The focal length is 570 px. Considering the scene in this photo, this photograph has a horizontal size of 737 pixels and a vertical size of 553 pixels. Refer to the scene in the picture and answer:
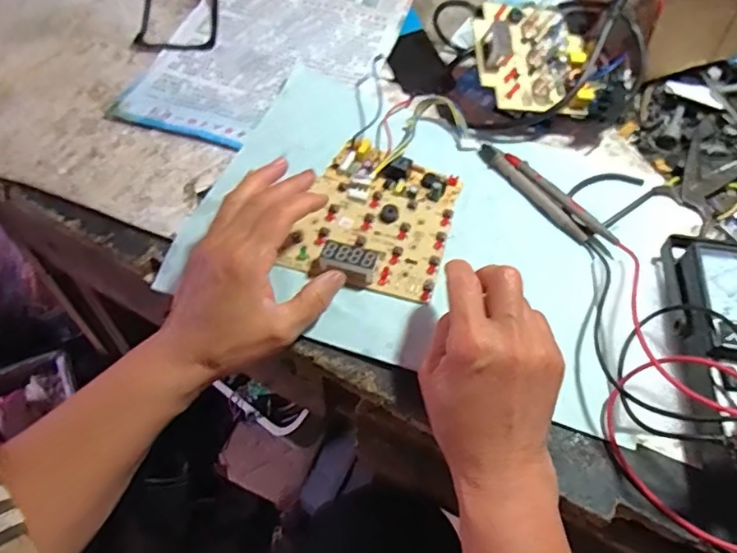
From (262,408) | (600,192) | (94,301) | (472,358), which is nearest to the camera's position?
(472,358)

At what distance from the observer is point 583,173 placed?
19.38 inches

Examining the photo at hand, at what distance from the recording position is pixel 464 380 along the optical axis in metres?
0.315

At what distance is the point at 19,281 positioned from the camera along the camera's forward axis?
43.70 inches

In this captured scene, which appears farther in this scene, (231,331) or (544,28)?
(544,28)

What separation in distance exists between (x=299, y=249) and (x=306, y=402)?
7.64 inches

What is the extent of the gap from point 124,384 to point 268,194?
0.153 m

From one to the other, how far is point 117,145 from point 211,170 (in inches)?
3.32

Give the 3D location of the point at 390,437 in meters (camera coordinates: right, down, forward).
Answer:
(0.019, 0.132, 0.464)

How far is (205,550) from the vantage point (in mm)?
1048

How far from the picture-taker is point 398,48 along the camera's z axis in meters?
0.585

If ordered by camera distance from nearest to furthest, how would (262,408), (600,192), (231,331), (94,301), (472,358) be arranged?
(472,358) → (231,331) → (600,192) → (94,301) → (262,408)

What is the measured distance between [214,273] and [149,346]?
2.53 inches

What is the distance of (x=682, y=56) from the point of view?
1.746ft

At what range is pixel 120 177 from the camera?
47.6cm

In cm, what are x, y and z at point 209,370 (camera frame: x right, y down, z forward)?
(-10.0, 6.0, 37.1)

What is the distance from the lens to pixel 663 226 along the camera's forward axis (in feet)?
1.507

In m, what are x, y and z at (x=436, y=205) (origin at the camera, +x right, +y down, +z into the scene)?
(0.057, -0.058, 0.462)

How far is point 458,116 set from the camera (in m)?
0.510

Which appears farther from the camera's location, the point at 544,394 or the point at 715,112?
the point at 715,112

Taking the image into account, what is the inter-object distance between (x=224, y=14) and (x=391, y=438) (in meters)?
0.456

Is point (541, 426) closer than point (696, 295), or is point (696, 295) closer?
point (541, 426)

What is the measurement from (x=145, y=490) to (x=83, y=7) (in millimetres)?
745
